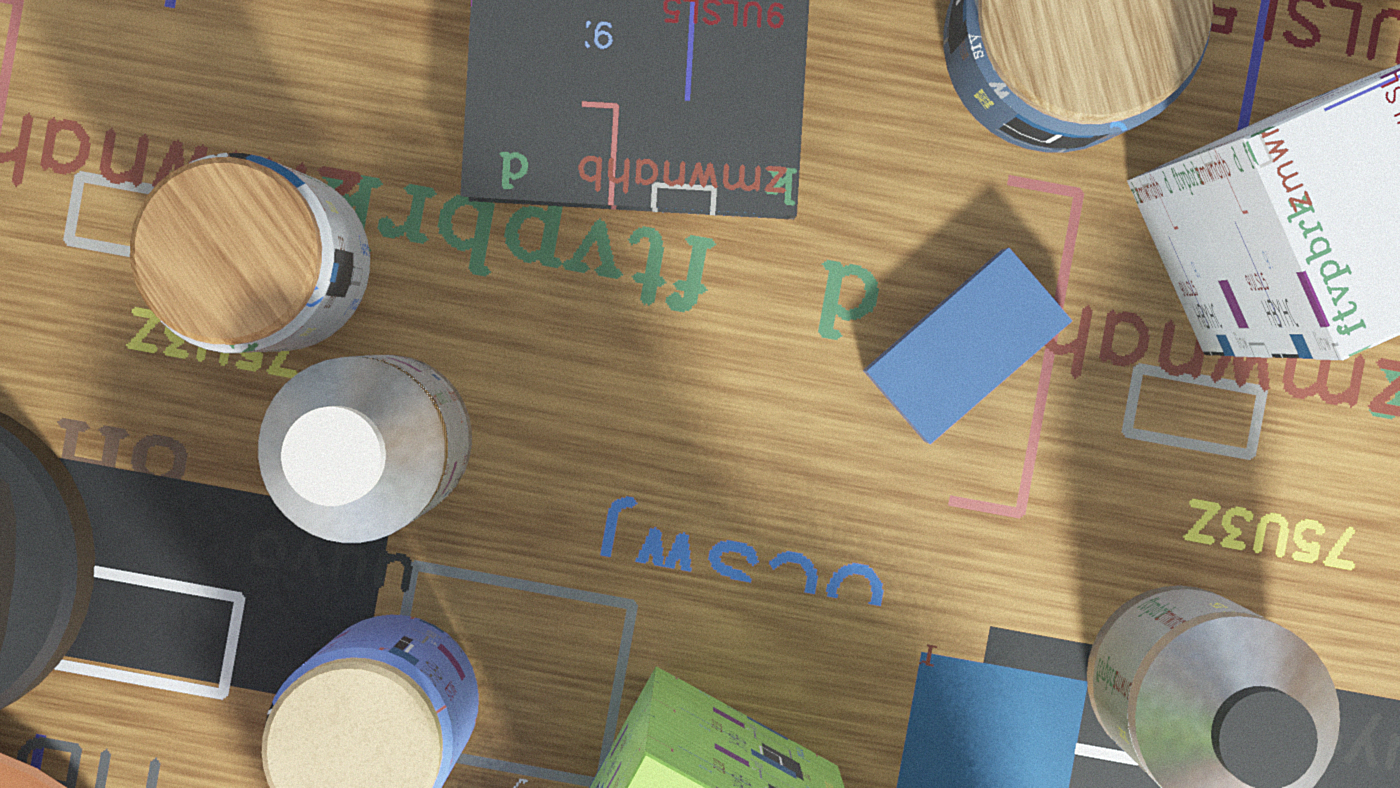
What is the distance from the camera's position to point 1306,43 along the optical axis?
3.116 ft

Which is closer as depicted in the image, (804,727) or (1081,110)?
(1081,110)

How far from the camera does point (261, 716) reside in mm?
955

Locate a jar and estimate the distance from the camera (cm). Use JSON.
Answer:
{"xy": [373, 710], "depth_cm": 82.9}

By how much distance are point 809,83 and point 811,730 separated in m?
0.23

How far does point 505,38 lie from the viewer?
0.92m

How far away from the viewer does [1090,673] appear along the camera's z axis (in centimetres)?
94.7

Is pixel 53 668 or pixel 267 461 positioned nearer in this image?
pixel 267 461

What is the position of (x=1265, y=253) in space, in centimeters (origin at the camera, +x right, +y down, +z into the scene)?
(16.8, -4.2, 78.4)

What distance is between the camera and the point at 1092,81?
2.770ft

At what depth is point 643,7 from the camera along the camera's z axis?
0.92 meters

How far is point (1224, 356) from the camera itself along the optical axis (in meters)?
0.95

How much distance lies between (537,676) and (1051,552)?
0.626ft

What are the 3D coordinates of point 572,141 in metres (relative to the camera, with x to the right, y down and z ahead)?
(-0.044, -0.088, 0.918)

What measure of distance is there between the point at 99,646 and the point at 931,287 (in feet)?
1.07

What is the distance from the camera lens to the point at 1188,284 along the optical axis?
922 mm

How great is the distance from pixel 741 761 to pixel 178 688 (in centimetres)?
23.3

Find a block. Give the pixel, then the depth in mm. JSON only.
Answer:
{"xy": [967, 345], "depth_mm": 928}
